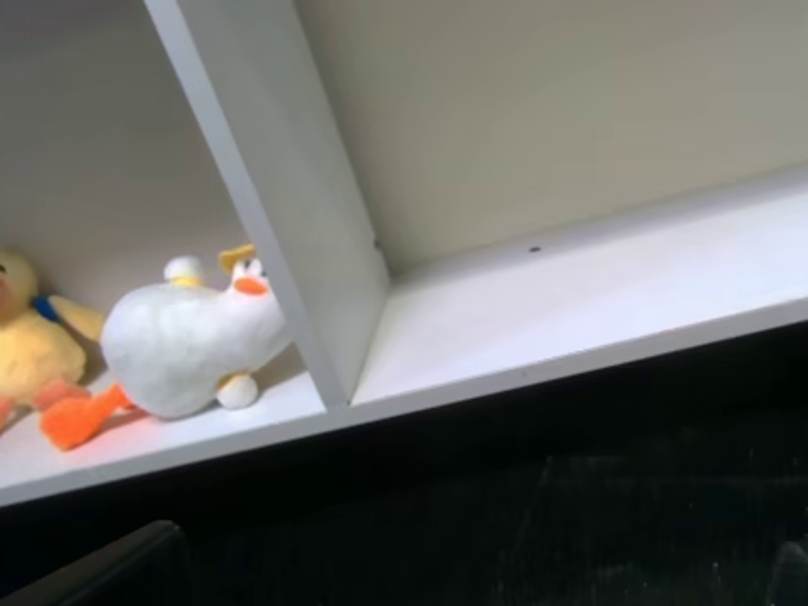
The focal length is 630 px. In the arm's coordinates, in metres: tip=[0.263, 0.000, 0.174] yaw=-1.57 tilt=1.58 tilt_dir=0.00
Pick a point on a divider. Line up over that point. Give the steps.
Divider: pixel (235, 39)
Spot straight below the gripper: below the picture
Offset right in the picture ≈ -0.100 m
Offset up in the picture ≈ 0.249 m
Picture right, in the arm's axes = (cos(yaw), sin(yaw)) = (cos(-1.57), sin(-1.57)) = (0.001, -1.000)
Picture up, in the arm's axes = (-sin(yaw), cos(yaw)) = (1.000, 0.001)
Move = offset right * picture right + offset up * picture up = -0.100 * (0.001, -1.000) + 0.249 * (1.000, 0.001) = (0.249, 0.100) m
New position = tip + move = (0.263, 0.000) + (0.249, 0.100) = (0.512, 0.100) m
Length of the move = sqrt(0.249^2 + 0.100^2) = 0.268 m
Lined up before the move (within 0.02 m)? 0.268 >= 0.02, so no
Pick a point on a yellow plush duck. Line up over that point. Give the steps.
Yellow plush duck: pixel (23, 353)
Spot straight below the gripper: below the picture
Offset right in the picture ≈ -0.336 m
Offset up in the picture ≈ 0.284 m
Picture right, in the arm's axes = (cos(yaw), sin(yaw)) = (cos(-1.57), sin(-1.57)) = (0.001, -1.000)
Picture up, in the arm's axes = (-sin(yaw), cos(yaw)) = (1.000, 0.001)
Move = offset right * picture right + offset up * picture up = -0.336 * (0.001, -1.000) + 0.284 * (1.000, 0.001) = (0.284, 0.336) m
New position = tip + move = (0.263, 0.000) + (0.284, 0.336) = (0.547, 0.336) m
Length of the move = sqrt(0.284^2 + 0.336^2) = 0.440 m
Lined up before the move (within 0.02 m)? 0.440 >= 0.02, so no
